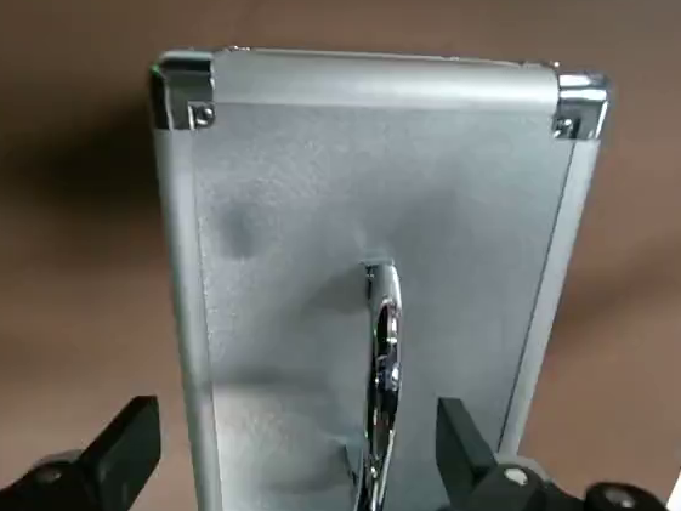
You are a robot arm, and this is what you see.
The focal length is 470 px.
how much behind the spot at x=181, y=102 is the spot at x=509, y=51
Answer in centimeters. Round it. -> 15
How do the spot at x=240, y=74 and the spot at x=363, y=236 compare, which is closer to the camera? -> spot at x=240, y=74
What's the spatial distance between the spot at x=606, y=253 and the spot at x=509, y=51, in centimeters? Round it. -> 17
Tell me how far into the scene the spot at x=606, y=253 sits, measured from the camera. Answer in centimeters. Round it. -> 36
Looking at this photo, would you say the spot at x=450, y=350 is nearer to the camera than the spot at x=35, y=248? Return a boolean. -> True
